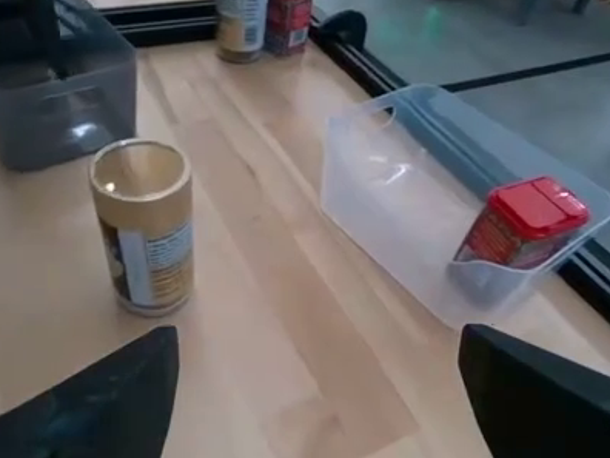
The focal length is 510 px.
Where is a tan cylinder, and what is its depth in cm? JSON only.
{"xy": [140, 168], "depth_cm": 29.9}
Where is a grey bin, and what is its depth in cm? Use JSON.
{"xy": [73, 105], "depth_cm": 42.0}
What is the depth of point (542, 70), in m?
2.579
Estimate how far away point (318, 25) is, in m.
0.642
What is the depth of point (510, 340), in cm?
9.6
